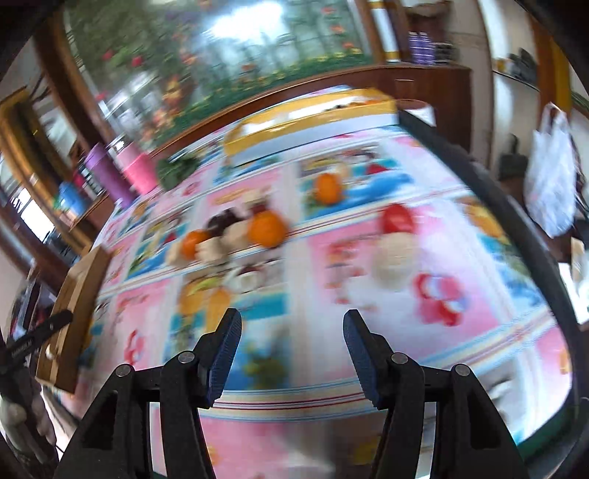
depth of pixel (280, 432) 4.1 inches
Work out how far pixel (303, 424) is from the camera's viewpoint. 4.1 inches
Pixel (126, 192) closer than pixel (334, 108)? no
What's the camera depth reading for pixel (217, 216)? 9.7 inches
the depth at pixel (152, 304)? 8.8 inches
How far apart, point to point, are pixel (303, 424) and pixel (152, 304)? 8.3 inches
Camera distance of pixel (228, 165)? 15.2 inches
